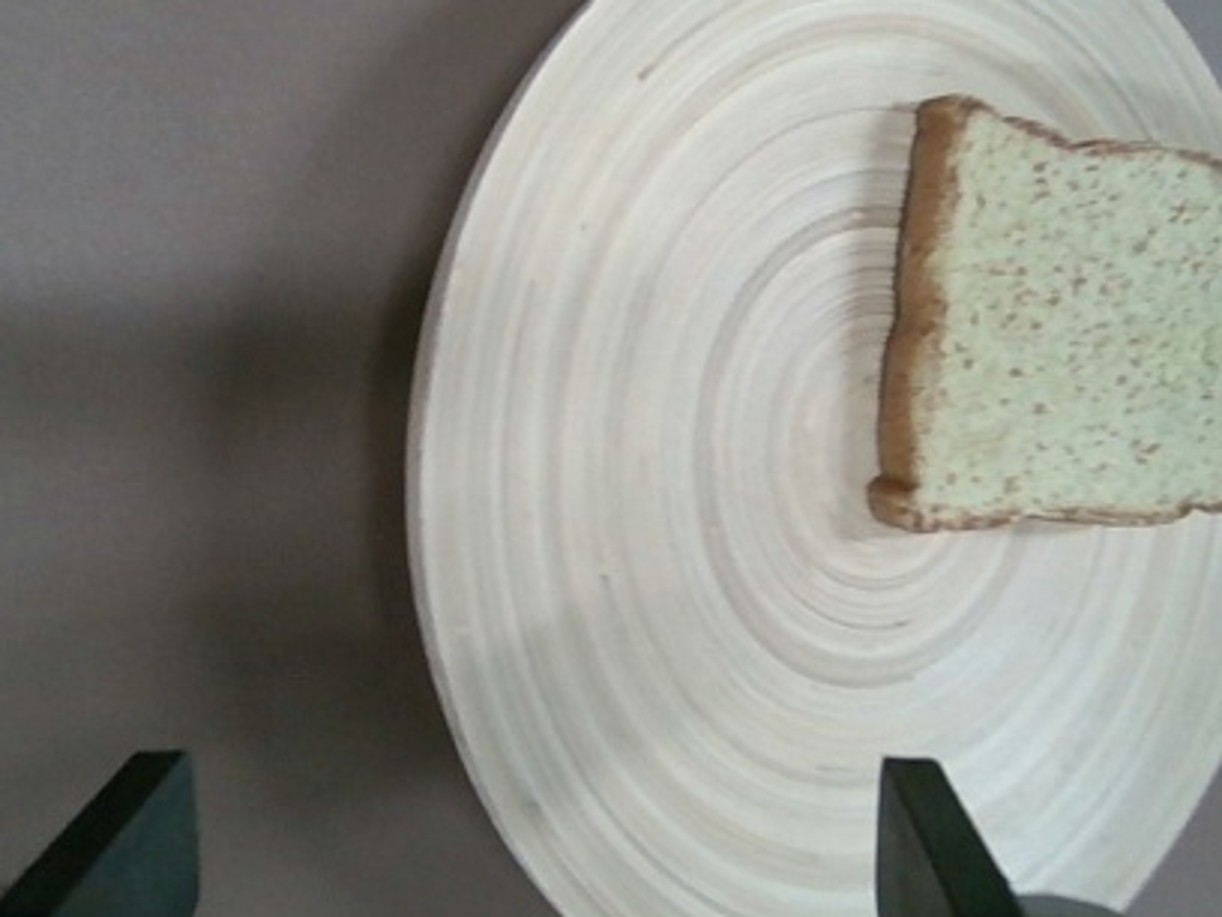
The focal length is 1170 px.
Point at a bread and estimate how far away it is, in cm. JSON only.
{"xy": [1100, 319], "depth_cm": 33.0}
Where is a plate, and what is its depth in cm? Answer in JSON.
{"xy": [693, 648], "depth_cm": 29.1}
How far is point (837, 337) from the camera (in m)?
0.32
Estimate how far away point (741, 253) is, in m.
0.30
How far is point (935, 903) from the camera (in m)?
0.12
